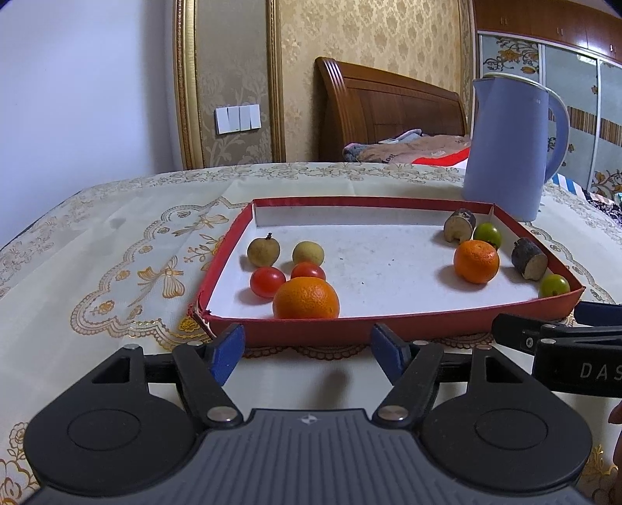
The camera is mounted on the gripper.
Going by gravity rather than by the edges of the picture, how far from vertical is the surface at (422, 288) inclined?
89°.
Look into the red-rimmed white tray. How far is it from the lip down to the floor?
31 mm.
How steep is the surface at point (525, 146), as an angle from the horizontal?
83°.
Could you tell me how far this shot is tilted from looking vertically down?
59°.
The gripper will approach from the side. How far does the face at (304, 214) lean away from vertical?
11°.
